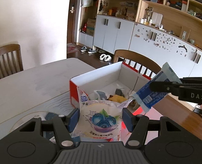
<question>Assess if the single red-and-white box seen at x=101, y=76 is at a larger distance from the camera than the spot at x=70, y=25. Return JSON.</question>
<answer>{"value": false}</answer>
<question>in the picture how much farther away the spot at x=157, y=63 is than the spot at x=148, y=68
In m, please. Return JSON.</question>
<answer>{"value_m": 0.919}</answer>
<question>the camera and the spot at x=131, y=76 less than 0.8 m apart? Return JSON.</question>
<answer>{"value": true}</answer>
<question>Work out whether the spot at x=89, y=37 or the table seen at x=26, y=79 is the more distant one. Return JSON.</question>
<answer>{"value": "spot at x=89, y=37"}</answer>
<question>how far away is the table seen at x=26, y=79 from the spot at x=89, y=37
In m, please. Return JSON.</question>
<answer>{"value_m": 2.570}</answer>
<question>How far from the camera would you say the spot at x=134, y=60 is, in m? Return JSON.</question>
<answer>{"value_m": 0.919}</answer>
